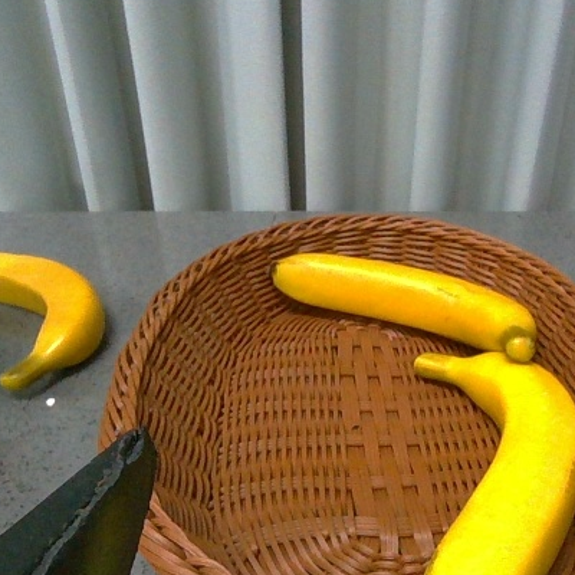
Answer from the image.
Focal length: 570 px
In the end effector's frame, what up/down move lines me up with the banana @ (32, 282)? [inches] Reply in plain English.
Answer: Shift 4.8 in down.
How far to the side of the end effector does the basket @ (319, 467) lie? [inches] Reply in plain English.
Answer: 0.4 in left, approximately.
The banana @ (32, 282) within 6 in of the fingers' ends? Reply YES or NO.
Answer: NO.
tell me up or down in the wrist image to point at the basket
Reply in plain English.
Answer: Down, toward the basket.
